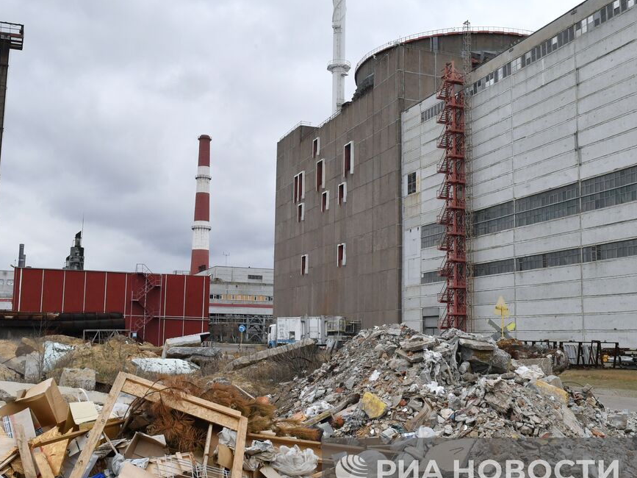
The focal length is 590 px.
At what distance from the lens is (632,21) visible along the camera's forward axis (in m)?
23.9

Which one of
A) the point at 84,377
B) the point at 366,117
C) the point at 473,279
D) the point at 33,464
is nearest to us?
the point at 33,464

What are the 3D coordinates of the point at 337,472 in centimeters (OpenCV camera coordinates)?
(21, 249, 621)

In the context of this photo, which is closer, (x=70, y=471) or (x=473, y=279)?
(x=70, y=471)

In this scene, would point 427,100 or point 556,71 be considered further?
point 427,100

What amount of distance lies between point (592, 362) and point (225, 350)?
14951 mm

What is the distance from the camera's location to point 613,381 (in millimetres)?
18373

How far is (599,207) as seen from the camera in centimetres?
2472

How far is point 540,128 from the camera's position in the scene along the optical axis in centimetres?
2803

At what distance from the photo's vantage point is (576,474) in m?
5.76

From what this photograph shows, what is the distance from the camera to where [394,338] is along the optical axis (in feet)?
37.7

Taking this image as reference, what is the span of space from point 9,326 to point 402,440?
30.0 metres

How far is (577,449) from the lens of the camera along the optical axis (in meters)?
6.10

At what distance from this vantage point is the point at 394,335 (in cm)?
1168

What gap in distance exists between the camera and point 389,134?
125ft

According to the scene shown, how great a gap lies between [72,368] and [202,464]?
10676 mm

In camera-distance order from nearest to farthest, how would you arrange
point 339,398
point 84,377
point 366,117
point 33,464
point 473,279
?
point 33,464
point 339,398
point 84,377
point 473,279
point 366,117

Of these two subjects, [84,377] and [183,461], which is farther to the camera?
[84,377]

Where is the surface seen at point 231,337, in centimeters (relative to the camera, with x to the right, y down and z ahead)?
(-809, 919, 5491)

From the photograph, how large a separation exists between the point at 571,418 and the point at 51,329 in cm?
2924

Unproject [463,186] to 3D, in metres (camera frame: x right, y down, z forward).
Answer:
(8.00, -2.89, 32.59)

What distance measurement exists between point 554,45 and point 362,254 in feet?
58.2

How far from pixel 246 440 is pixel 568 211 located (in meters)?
23.6
